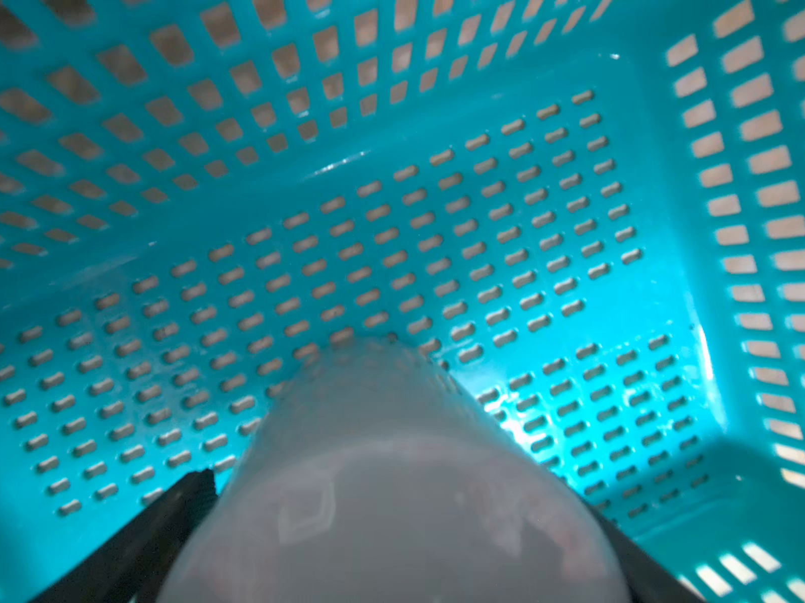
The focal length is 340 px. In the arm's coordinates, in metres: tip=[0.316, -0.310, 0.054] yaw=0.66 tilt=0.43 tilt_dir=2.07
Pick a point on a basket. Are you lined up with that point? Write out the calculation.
Basket: at (184, 191)
Where the gripper would land: (357, 426)
Offset right in the image ~ -0.060 m
Offset up in the image ~ 0.083 m
Image right, in the arm's axes = (cos(yaw), sin(yaw)) = (cos(0.66), sin(0.66)) = (0.790, 0.613)
Image up, in the arm's axes = (-sin(yaw), cos(yaw)) = (-0.613, 0.790)
Move = offset right * image right + offset up * image up = -0.060 * (0.790, 0.613) + 0.083 * (-0.613, 0.790) = (-0.098, 0.029) m
Goal = tip + move = (0.316, -0.310) + (-0.098, 0.029) = (0.218, -0.281) m
Length of the move = sqrt((-0.098)**2 + 0.029**2) = 0.102 m
Lined up (within 0.02 m)? 0.102 >= 0.02, so no
